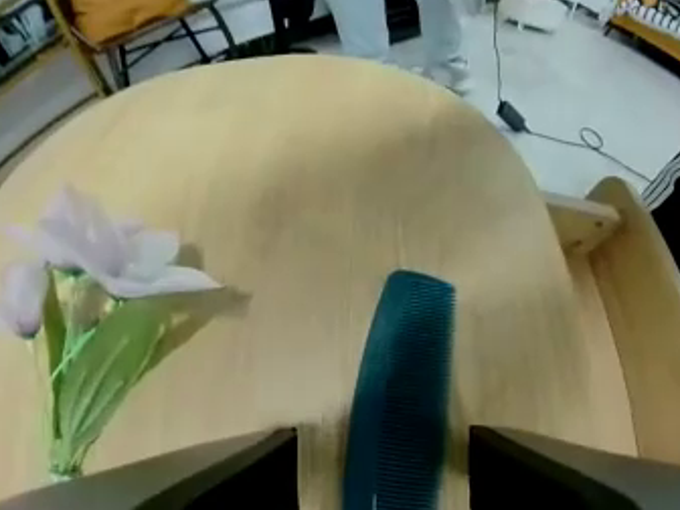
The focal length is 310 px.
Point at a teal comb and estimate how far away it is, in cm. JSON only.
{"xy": [401, 417], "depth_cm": 10.9}
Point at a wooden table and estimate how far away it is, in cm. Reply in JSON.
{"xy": [268, 209], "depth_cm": 16.1}
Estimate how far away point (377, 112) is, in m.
0.210
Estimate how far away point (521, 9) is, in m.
1.410
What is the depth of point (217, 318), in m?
0.129
